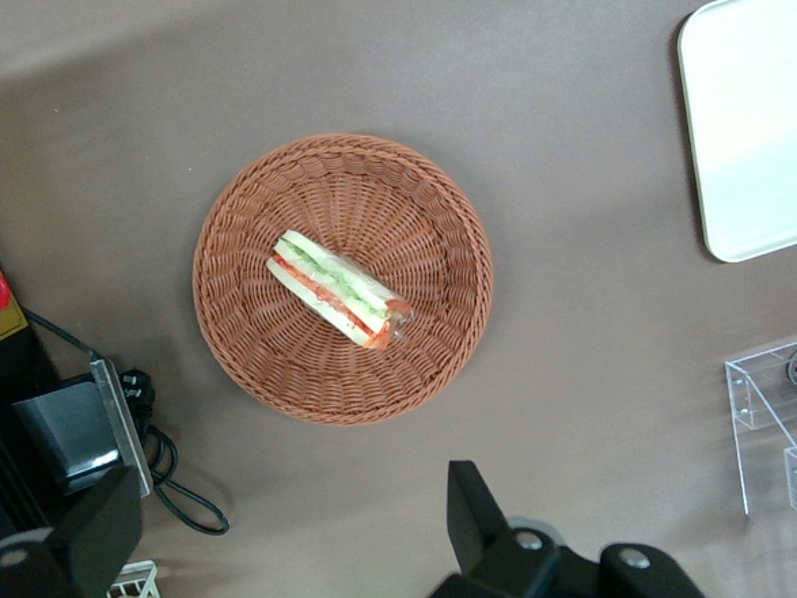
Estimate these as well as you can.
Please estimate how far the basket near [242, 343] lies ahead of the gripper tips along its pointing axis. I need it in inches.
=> 14.9
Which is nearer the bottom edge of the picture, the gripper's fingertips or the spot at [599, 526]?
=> the spot at [599, 526]
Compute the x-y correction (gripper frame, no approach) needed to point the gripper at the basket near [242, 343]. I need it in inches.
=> 4.5 to the left, then 2.5 down
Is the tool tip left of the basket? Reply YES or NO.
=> NO
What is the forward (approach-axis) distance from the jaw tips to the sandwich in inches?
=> 12.3
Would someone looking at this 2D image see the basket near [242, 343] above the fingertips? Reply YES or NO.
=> YES
